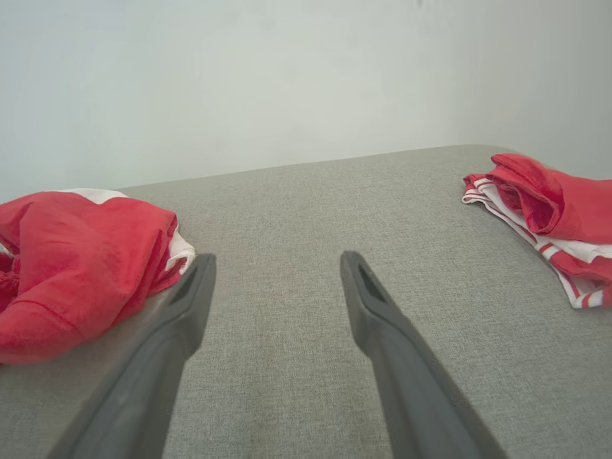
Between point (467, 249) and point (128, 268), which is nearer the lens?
Point (128, 268)
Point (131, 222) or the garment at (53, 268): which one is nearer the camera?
The garment at (53, 268)
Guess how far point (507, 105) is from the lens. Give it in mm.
643mm
